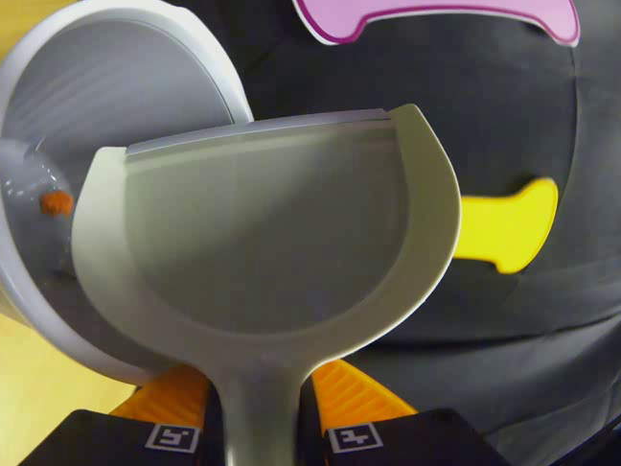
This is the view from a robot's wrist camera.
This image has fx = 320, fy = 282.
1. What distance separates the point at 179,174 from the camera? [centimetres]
Its depth is about 15.0cm.
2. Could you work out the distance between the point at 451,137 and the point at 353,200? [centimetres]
They're about 37.2cm apart.
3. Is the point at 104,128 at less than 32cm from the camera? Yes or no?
Yes.
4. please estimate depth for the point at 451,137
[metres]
Approximately 0.424m.
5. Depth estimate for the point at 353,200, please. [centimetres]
I'd estimate 15.1cm.
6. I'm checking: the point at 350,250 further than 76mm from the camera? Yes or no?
Yes.
